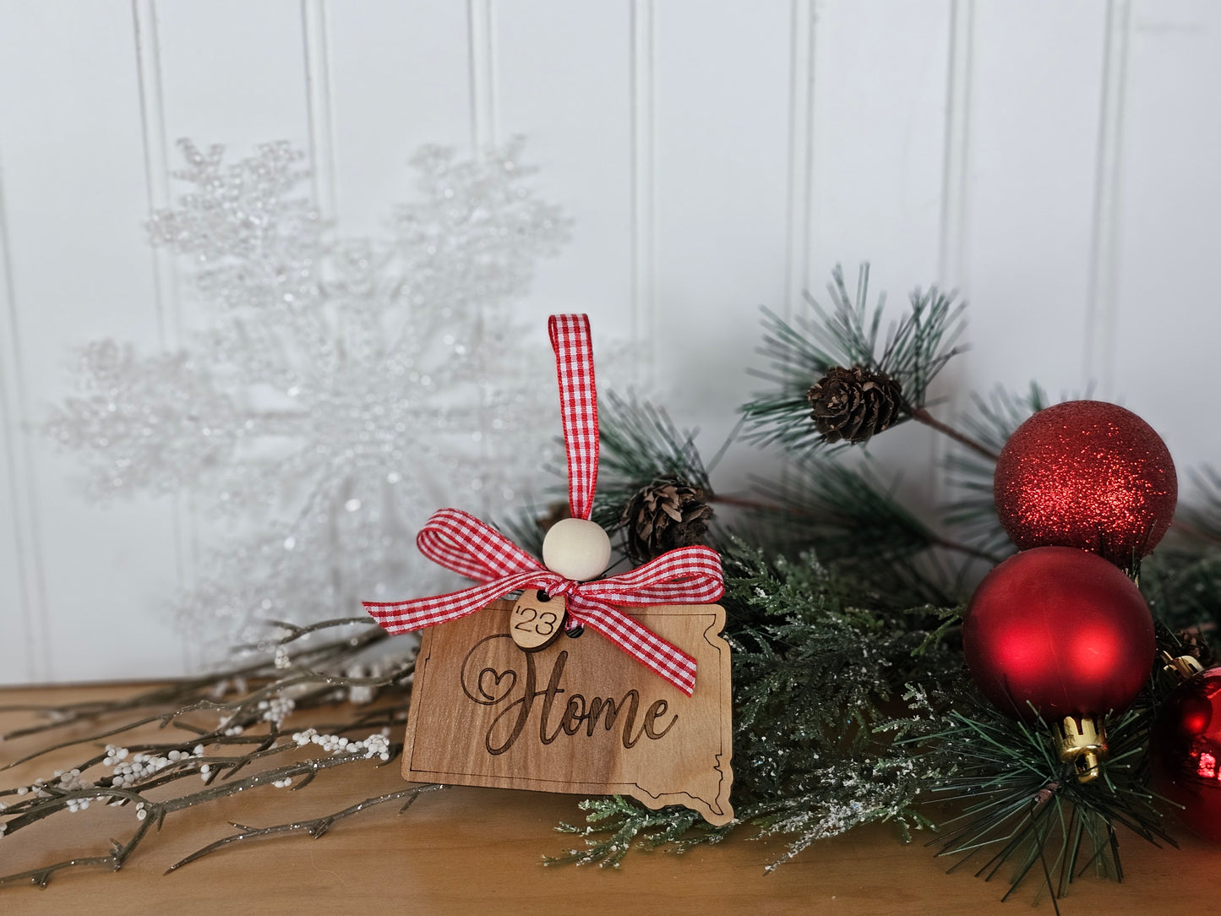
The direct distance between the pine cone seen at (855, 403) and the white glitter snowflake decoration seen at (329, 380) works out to 21 cm.
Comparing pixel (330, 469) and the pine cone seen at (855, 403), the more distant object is pixel (330, 469).
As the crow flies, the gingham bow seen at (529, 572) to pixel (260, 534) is 17 cm.
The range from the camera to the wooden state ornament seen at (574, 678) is 37 cm.
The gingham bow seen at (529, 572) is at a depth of 38 cm.
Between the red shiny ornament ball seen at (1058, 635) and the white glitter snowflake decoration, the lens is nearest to the red shiny ornament ball.
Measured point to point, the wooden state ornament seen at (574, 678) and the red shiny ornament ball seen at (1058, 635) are 14 cm apart.
